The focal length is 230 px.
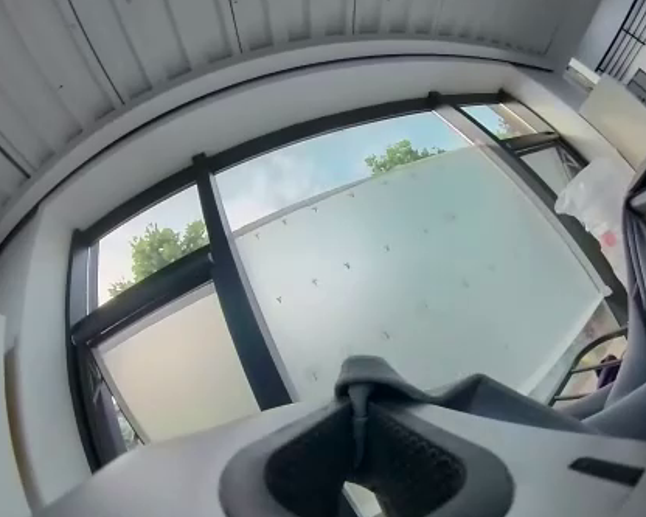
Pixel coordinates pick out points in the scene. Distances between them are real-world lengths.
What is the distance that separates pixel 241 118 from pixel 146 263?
891mm

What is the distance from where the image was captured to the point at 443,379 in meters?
0.70

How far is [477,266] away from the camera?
0.89 meters

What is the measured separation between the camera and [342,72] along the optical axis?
3.812 feet

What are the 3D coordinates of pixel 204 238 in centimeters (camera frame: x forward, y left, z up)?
(108.3, 56.7, 10.2)

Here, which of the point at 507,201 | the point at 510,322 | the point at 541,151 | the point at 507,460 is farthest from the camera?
the point at 541,151

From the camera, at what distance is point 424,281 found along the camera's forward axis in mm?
882

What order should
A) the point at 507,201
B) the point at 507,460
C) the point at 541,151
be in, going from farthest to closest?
1. the point at 541,151
2. the point at 507,201
3. the point at 507,460

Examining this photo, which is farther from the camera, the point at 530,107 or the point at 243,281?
the point at 530,107

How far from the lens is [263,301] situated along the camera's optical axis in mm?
905

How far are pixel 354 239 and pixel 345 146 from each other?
65.0 centimetres

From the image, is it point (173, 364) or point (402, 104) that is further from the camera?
point (402, 104)

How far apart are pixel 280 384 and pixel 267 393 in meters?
0.05

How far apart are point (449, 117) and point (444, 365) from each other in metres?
1.64

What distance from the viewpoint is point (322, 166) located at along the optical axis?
1232 millimetres

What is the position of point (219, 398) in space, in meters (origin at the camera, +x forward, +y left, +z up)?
(0.781, 0.409, -0.520)

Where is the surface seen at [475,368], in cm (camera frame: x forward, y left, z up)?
(70.1, -56.6, -41.1)

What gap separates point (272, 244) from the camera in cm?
102.3

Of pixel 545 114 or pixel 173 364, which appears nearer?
pixel 173 364

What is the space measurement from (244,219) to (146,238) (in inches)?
22.93

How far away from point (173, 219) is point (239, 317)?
0.77 m

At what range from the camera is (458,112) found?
4.335ft

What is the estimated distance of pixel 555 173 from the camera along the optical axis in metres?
1.17
